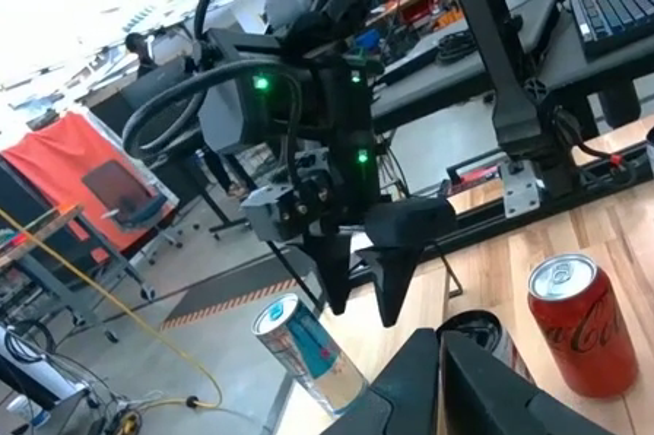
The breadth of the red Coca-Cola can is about 6.0 cm.
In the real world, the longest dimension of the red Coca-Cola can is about 13.1 cm.
